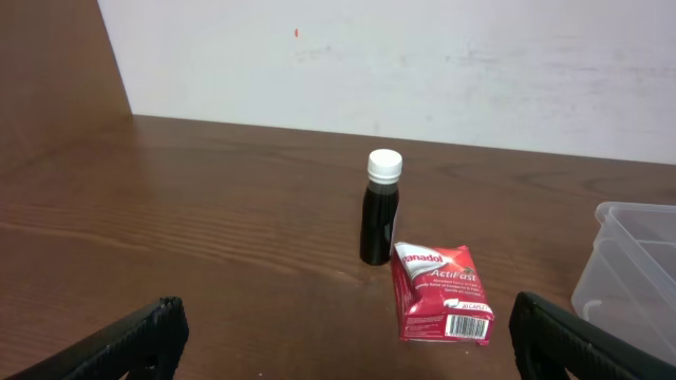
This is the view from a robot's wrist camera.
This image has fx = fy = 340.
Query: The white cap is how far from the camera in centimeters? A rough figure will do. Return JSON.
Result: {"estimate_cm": 30}
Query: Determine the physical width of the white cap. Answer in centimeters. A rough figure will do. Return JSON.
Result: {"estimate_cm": 3}
